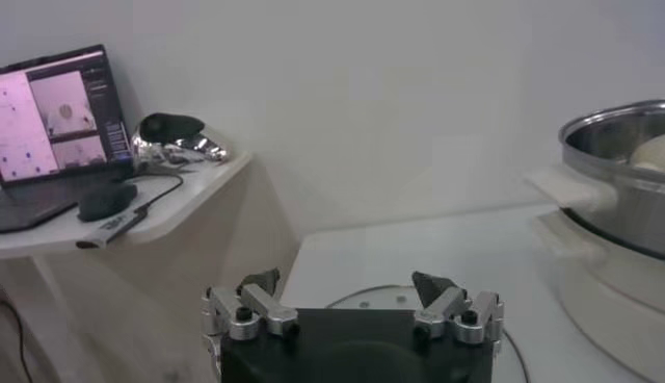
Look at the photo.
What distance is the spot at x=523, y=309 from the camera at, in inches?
17.4
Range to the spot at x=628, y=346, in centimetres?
32.9
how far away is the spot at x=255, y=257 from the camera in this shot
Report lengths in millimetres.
803
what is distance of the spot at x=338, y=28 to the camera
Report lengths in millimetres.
605
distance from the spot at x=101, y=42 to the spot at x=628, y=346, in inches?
36.3
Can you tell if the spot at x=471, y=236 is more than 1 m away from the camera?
nope
